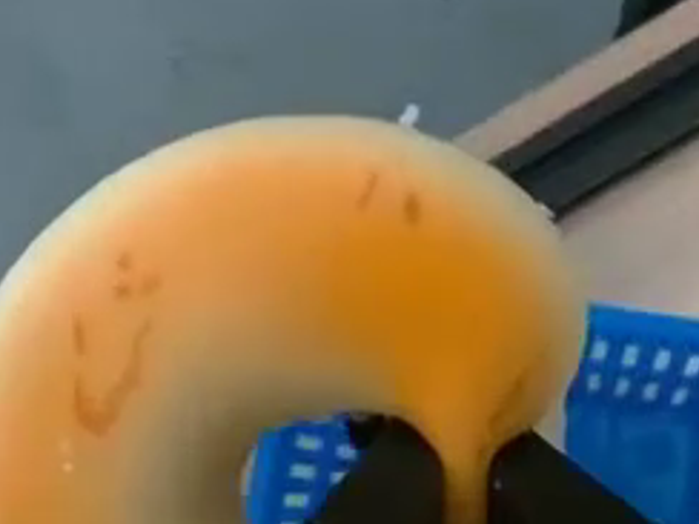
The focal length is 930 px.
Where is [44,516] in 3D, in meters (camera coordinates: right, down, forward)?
(-0.033, 0.027, 0.099)

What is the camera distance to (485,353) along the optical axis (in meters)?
0.098

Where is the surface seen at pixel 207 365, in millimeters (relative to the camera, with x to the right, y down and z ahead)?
(-15, 11, 101)

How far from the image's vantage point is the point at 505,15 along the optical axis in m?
1.190

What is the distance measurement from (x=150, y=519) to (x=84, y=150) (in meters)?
1.242

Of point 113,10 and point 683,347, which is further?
point 113,10

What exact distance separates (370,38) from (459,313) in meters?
1.167

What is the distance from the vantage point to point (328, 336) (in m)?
0.101

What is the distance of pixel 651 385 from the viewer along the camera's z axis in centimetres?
22.9

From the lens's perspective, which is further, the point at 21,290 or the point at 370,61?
the point at 370,61

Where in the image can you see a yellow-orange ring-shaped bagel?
[239,367]

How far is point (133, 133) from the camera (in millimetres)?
1273

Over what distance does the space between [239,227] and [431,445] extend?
30 millimetres

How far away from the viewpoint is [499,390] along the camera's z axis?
0.097m

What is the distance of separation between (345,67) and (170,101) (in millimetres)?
246

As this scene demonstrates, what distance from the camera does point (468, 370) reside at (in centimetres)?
9.8

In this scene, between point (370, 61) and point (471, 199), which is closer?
point (471, 199)

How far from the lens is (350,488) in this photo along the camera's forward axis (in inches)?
3.20
